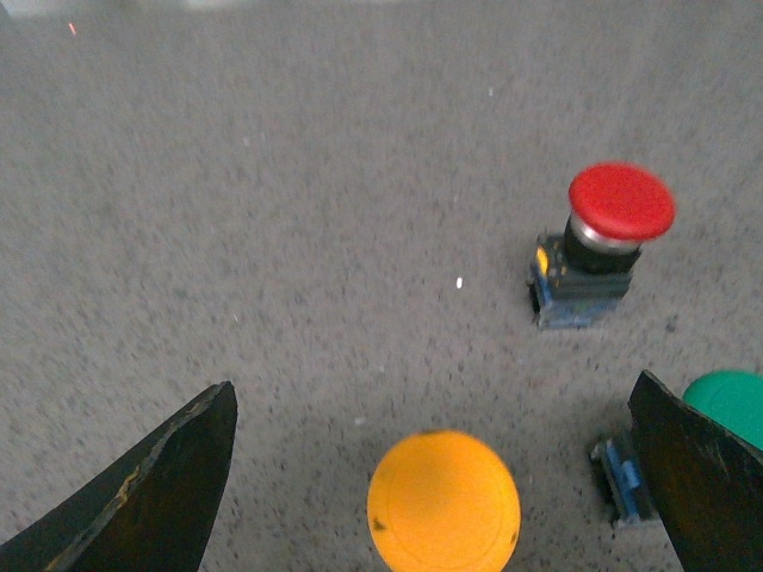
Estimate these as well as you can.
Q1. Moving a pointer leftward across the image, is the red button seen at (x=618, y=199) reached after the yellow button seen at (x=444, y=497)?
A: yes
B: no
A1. B

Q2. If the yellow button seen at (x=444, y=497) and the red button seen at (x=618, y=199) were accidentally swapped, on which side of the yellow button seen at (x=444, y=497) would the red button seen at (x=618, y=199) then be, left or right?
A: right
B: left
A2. B

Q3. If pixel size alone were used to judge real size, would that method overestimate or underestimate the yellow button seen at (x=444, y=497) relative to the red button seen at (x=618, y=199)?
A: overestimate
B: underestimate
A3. A

